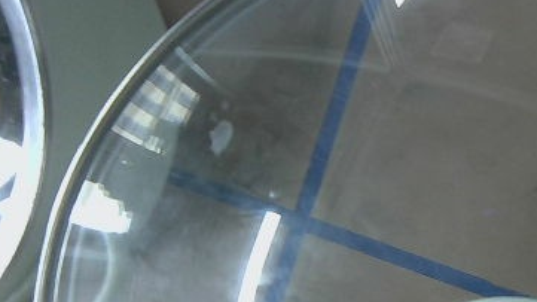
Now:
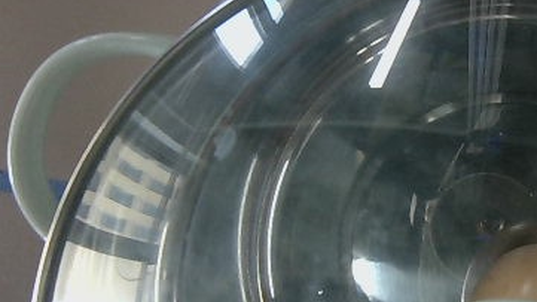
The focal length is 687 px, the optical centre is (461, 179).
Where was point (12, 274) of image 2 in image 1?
out of view
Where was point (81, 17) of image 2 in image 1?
out of view
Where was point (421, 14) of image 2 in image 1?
out of view
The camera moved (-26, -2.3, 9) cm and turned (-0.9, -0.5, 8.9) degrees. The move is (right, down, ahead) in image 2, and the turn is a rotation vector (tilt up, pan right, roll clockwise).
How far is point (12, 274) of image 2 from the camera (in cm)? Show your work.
Same point in image 1: out of view, so can't triangulate
Estimated depth ≈ 32.6 cm
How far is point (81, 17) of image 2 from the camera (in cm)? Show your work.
Same point in image 1: out of view, so can't triangulate
Estimated depth ≈ 30.6 cm
